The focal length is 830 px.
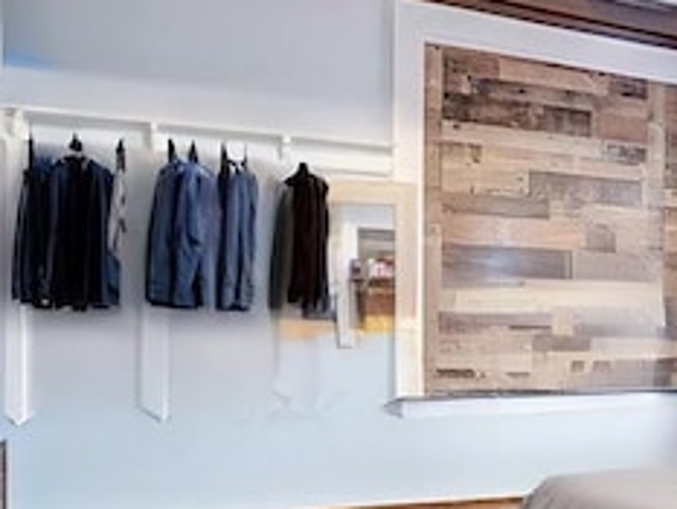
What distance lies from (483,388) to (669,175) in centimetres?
206

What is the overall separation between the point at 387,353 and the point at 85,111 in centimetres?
208

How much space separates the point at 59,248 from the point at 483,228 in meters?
2.37

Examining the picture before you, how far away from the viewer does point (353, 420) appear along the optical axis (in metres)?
4.94

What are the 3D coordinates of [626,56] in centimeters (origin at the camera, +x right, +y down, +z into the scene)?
(199, -135, 556)

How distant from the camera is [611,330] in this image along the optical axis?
17.6 ft

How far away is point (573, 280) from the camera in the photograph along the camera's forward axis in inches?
210

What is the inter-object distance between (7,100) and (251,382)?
190 cm

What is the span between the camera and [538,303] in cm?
523

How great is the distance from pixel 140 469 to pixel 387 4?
304 centimetres

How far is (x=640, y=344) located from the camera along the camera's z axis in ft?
17.7

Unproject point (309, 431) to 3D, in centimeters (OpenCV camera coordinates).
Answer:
(-14, 105, 489)

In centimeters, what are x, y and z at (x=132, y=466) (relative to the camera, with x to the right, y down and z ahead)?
(-107, 117, 470)

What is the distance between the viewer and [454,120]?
17.1ft

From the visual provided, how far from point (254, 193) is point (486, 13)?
1.87 metres

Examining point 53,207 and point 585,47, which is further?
point 585,47

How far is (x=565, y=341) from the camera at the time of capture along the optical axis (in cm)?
527

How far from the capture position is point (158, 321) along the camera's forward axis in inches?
188

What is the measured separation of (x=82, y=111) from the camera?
4.80m
